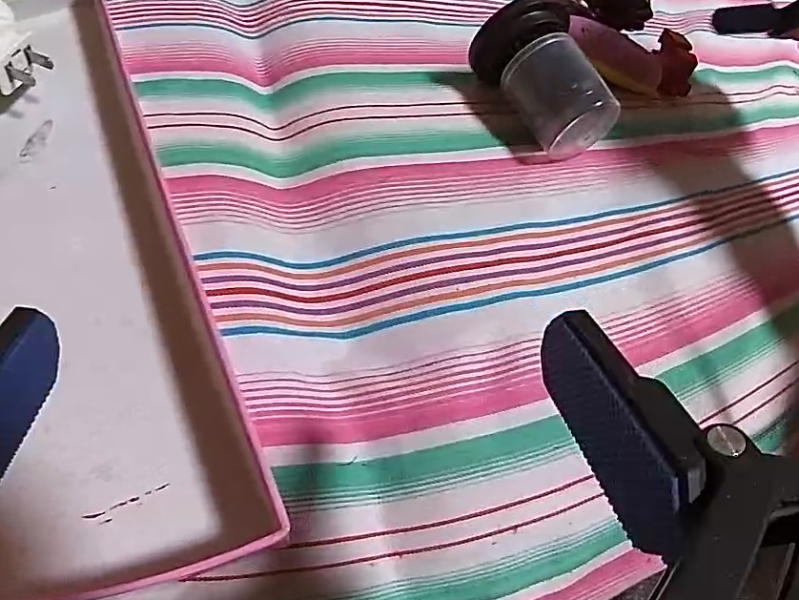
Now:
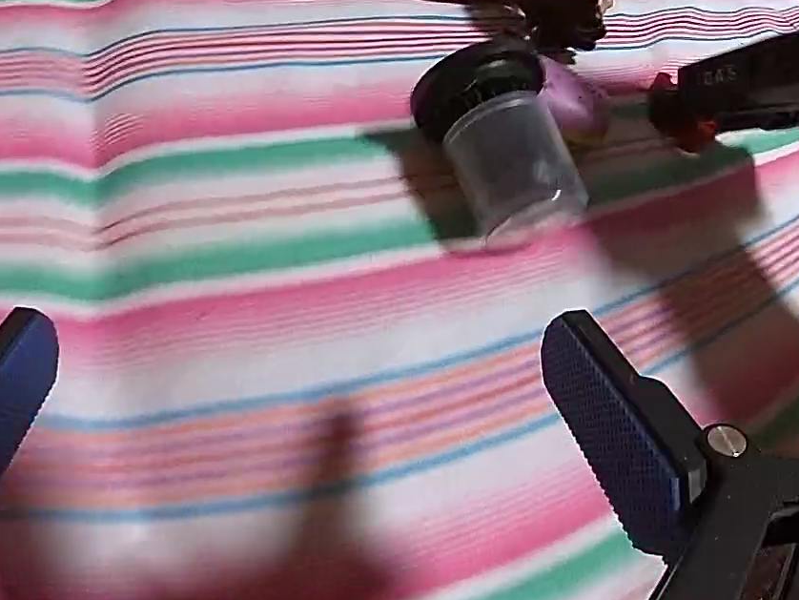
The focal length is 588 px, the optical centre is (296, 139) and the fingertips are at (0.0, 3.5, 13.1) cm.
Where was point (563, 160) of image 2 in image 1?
[599, 85]
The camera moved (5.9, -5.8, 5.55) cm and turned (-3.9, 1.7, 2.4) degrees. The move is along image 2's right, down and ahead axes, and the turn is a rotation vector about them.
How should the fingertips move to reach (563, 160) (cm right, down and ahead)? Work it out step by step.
Same point in image 1: (599, 85)
Lens distortion: too large to triangulate
Estimated depth: about 19.3 cm
Right of the camera: about 9.5 cm
Down from the camera: about 0.7 cm
From the fingertips = (right, down, depth) - fingertips = (9.5, 0.7, 19.3) - (0.0, 3.5, 13.1) = (9.5, -2.8, 6.2) cm
If I closed now, would that point be between the fingertips? no
